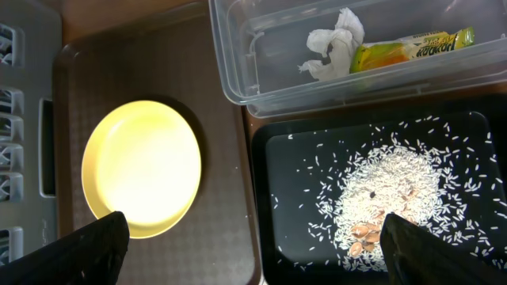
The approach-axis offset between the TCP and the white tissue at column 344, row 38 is 234 millimetres.
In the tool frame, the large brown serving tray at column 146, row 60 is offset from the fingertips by 160 millimetres left, 22 millimetres up and 331 millimetres forward.
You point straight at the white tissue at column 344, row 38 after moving 101 millimetres right and 57 millimetres up.
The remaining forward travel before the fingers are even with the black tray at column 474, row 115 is 195 millimetres.
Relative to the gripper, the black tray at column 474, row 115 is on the right.
